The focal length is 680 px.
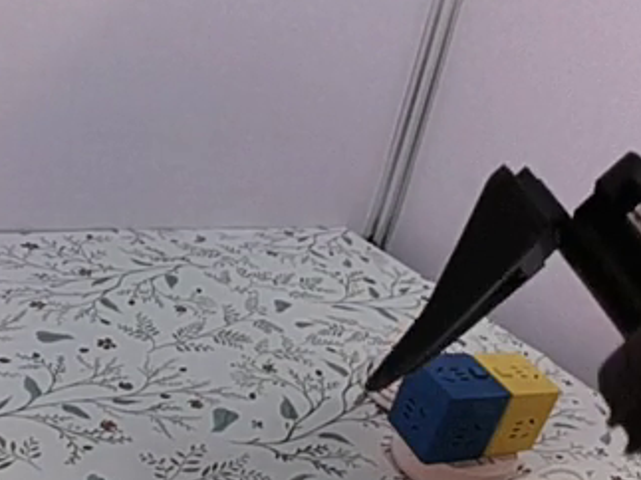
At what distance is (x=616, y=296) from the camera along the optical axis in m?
0.189

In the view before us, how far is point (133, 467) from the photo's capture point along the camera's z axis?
414 millimetres

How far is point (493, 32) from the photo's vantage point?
0.903 m

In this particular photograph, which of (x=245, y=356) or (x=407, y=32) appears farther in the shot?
(x=407, y=32)

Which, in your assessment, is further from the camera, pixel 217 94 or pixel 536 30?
pixel 536 30

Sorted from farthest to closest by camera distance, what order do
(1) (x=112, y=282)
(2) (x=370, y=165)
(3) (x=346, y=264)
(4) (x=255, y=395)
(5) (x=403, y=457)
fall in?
(2) (x=370, y=165) → (3) (x=346, y=264) → (1) (x=112, y=282) → (4) (x=255, y=395) → (5) (x=403, y=457)

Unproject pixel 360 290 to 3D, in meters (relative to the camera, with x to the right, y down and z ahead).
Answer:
(0.048, 0.060, 0.810)

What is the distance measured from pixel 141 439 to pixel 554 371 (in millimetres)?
499

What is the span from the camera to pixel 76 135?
0.690 metres

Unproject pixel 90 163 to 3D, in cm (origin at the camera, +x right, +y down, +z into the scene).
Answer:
(-25.3, -8.6, 71.4)

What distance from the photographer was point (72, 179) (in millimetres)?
709

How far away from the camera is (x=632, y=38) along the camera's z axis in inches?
29.53

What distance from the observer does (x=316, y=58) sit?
2.804ft

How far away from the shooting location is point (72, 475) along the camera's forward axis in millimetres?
387

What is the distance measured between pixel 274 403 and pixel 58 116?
14.92 inches

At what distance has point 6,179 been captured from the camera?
2.156ft

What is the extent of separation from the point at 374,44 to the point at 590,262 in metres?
0.764

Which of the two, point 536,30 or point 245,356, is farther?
point 536,30

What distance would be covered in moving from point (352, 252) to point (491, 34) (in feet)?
1.197

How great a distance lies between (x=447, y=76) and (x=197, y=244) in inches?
17.66

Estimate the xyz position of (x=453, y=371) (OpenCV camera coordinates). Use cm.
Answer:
(9.7, 9.4, 47.9)

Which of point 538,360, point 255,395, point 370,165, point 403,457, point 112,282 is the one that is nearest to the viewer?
point 403,457

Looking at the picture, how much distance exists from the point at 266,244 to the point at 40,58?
0.371m
